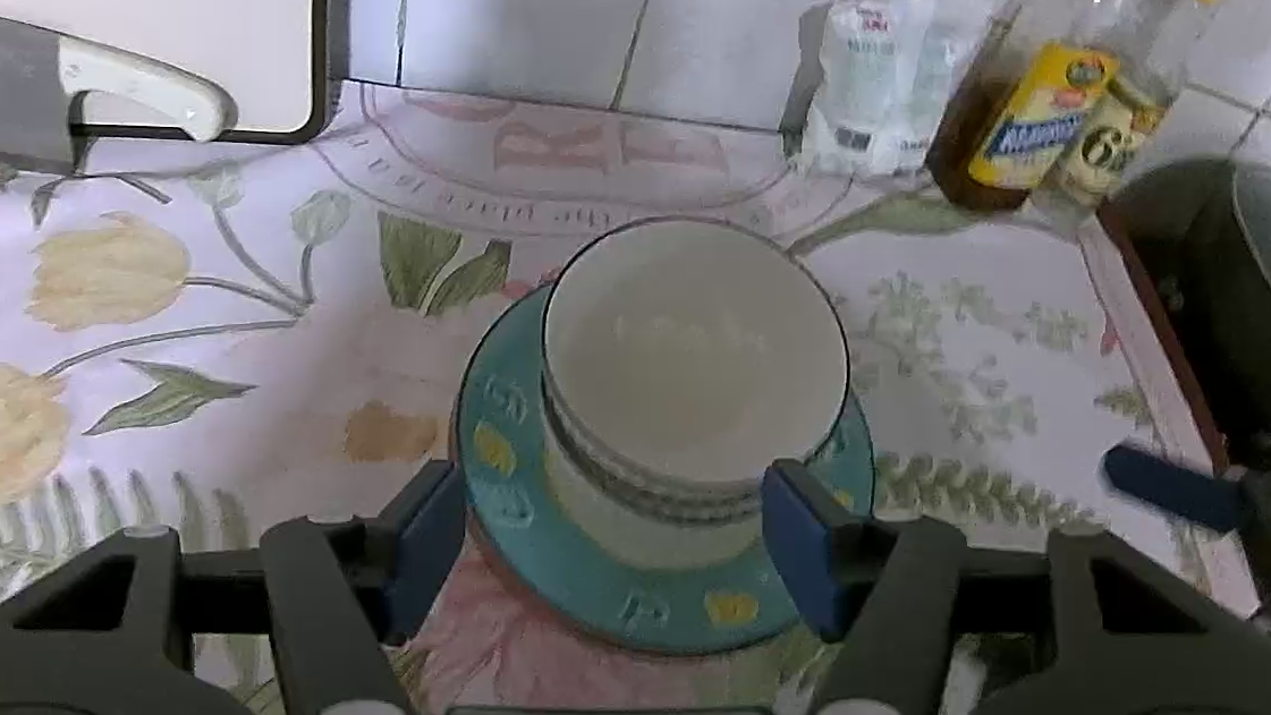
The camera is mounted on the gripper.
[request] Looking at the gripper camera image, is the small white bowl at <693, 350> wider than 20 centimeters?
[reply] No.
[request] Compared to the blue plate at <723, 606>, is the small white bowl at <693, 350> down or up on screen?
[reply] Up.
